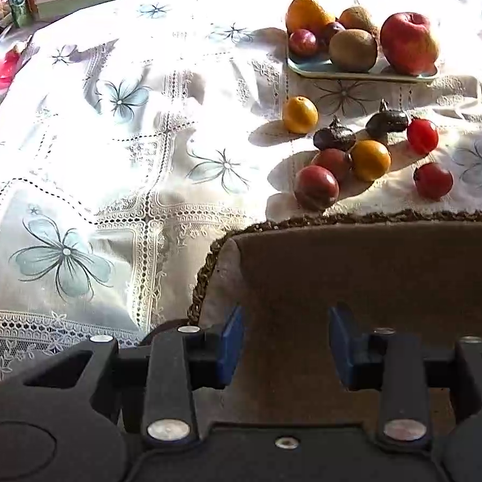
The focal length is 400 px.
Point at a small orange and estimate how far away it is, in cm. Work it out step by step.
Pixel: (371, 160)
Opposite edges: (367, 140), (375, 180)
Apparent size = √((375 - 367)² + (180 - 140)²) = 41 px
Real size ≈ 3.8 cm
Distance = focal length × real size / apparent size = 400 × 3.8 / 41 = 37.1 cm
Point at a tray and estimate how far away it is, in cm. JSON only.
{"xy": [318, 68], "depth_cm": 46.7}
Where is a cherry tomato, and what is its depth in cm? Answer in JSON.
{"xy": [422, 133], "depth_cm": 39.5}
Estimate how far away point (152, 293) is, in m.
0.29
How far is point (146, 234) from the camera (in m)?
0.31
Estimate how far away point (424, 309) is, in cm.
27.5
